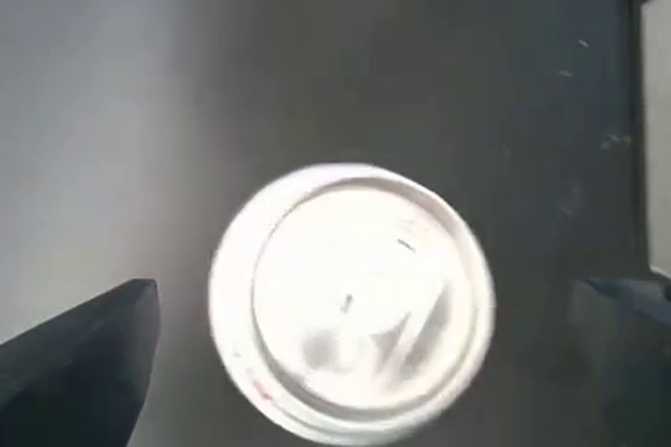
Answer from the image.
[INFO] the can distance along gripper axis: 1.5 centimeters.
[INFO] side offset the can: 0.2 centimeters left.
